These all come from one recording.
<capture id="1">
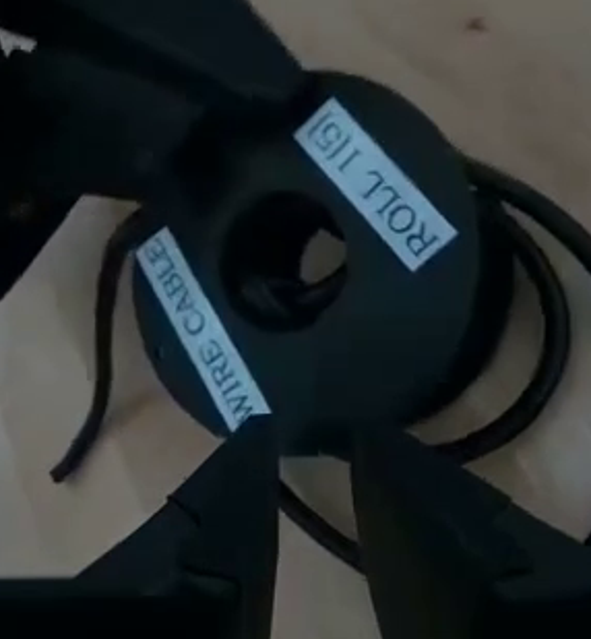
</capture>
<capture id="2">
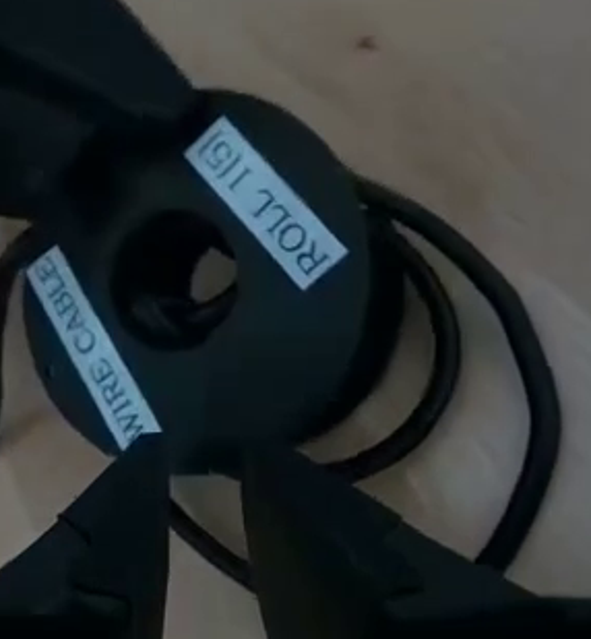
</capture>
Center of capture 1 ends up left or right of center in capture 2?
left
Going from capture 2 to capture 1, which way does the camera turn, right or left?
left
